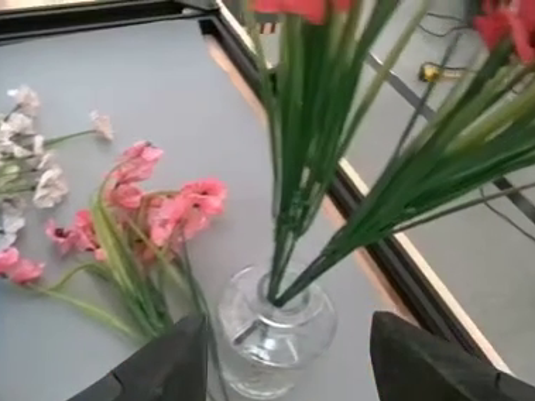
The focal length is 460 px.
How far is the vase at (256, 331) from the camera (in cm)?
27.3
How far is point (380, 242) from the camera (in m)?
0.397
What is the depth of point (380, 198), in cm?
21.6
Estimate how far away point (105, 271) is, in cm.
35.7
